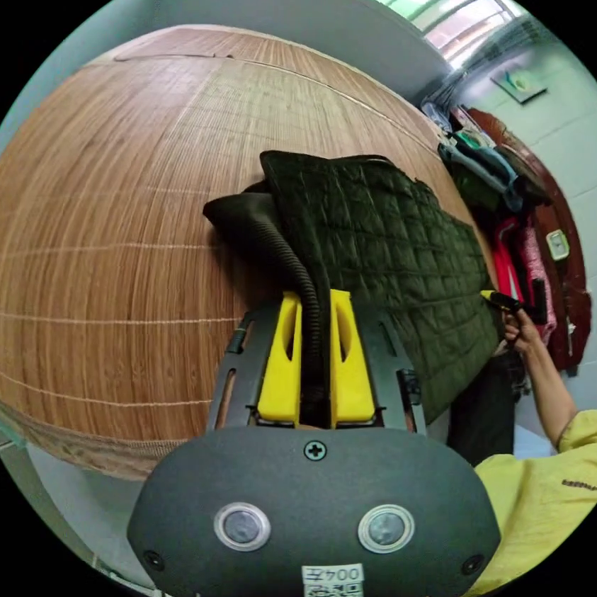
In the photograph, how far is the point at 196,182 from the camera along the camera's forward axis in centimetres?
19.1

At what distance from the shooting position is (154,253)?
159mm

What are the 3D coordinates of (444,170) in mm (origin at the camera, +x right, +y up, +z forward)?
(630, 565, 619)

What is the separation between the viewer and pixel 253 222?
154 millimetres

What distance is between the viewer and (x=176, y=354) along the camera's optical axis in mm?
149

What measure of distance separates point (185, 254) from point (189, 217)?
0.139 feet

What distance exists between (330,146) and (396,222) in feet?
0.634

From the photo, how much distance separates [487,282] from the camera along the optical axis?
1.313ft

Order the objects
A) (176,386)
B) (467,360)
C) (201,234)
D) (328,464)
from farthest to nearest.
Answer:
1. (467,360)
2. (201,234)
3. (176,386)
4. (328,464)

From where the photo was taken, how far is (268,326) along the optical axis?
3.77 inches

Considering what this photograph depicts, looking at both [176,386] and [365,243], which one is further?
[365,243]

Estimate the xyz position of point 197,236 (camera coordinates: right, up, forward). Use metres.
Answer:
(-0.100, 0.060, 0.180)

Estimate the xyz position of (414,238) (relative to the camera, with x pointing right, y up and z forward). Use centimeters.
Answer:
(17.9, 9.4, 27.0)

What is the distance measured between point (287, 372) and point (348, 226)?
7.23 inches

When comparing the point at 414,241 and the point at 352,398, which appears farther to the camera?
the point at 414,241

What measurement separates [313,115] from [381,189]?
0.811 feet

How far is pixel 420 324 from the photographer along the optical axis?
0.710 feet

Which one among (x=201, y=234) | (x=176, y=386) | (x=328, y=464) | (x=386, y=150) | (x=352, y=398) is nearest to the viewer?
(x=328, y=464)

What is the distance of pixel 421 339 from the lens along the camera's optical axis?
20.8 cm

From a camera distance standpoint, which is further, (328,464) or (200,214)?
(200,214)

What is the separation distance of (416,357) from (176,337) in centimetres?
24.2

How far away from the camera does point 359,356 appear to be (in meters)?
0.081

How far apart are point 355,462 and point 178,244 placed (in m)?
0.207
